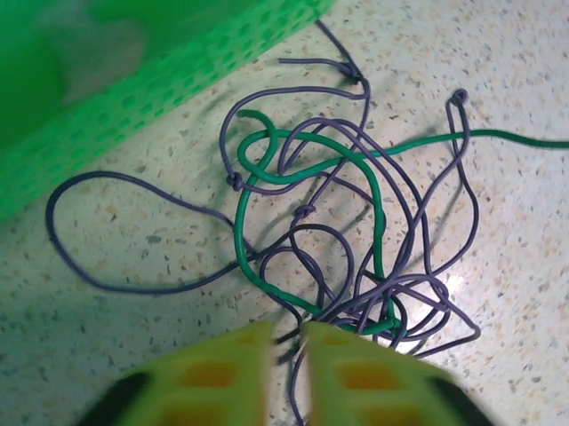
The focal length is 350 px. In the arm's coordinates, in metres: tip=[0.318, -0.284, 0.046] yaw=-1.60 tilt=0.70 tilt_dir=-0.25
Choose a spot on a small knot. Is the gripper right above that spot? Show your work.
Small knot: at (303, 210)
Where the gripper would land: (272, 325)
Offset right in the image ~ 0.011 m
Offset up in the image ~ 0.042 m
Image right, in the arm's axes = (cos(yaw), sin(yaw)) = (cos(-1.60), sin(-1.60)) = (-0.029, -1.000)
Image up, in the arm's axes = (-sin(yaw), cos(yaw)) = (1.000, -0.029)
Move = offset right * image right + offset up * image up = 0.011 * (-0.029, -1.000) + 0.042 * (1.000, -0.029) = (0.042, -0.012) m
Target = tip + move = (0.318, -0.284) + (0.042, -0.012) = (0.360, -0.296) m
Length of the move = sqrt(0.042**2 + (-0.012)**2) = 0.044 m
Lined up (within 0.02 m)? 0.044 >= 0.02, so no
